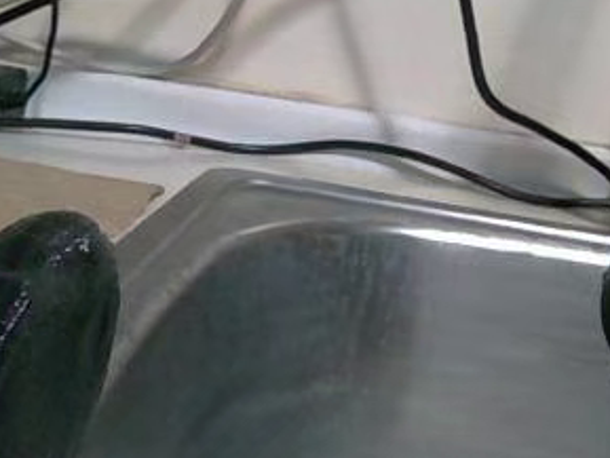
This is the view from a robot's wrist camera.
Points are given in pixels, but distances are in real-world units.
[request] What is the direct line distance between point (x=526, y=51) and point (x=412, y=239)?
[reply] 16.4 cm
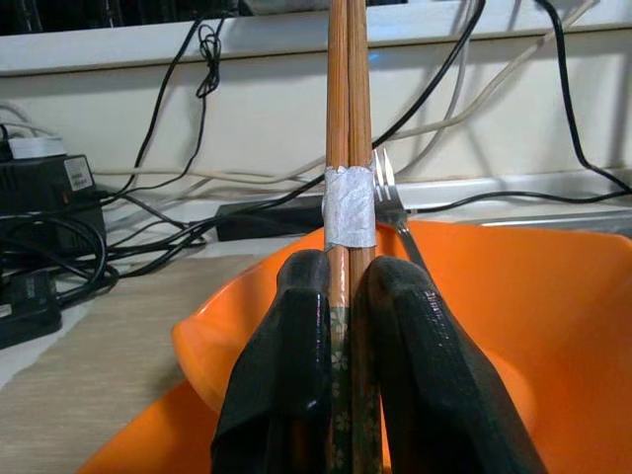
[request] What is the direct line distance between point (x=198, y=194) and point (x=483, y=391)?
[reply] 49.5 cm
